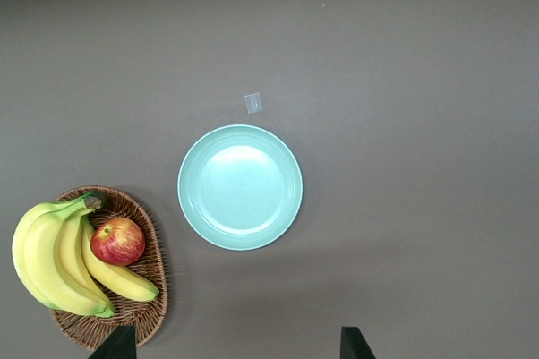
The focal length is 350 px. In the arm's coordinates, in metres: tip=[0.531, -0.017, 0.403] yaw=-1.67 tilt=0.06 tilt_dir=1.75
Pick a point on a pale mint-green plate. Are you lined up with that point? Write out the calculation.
Pale mint-green plate: pixel (239, 183)
Spot straight below the gripper: (270, 214)
Error right in the image ≈ -0.049 m
Error up in the image ≈ 0.052 m
Image right, in the arm's axes = (cos(yaw), sin(yaw)) = (cos(-1.67), sin(-1.67)) = (-0.099, -0.995)
Image up, in the arm's axes = (-sin(yaw), cos(yaw)) = (0.995, -0.099)
Move = error right × image right + error up × image up = -0.049 × (-0.099, -0.995) + 0.052 × (0.995, -0.099) = (0.057, 0.044) m
Goal = tip + move = (0.531, -0.017) + (0.057, 0.044) = (0.588, 0.027) m
Length of the move = √(0.057² + 0.044²) = 0.072 m
Lined up (within 0.02 m)? 0.072 ≥ 0.02, so no
